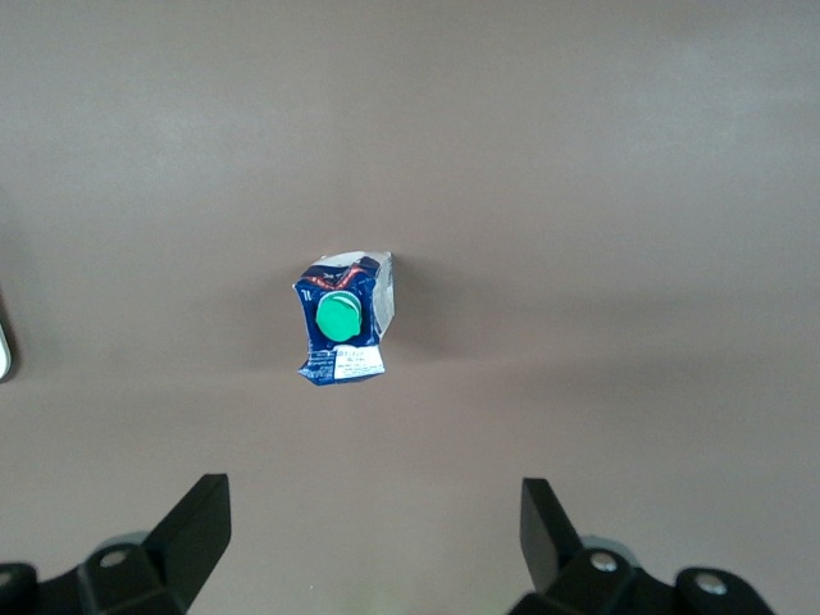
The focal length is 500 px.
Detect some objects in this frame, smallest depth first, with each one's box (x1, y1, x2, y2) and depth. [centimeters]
blue milk carton: [293, 251, 395, 386], 34.5 cm
white plastic object: [0, 325, 12, 379], 54.4 cm

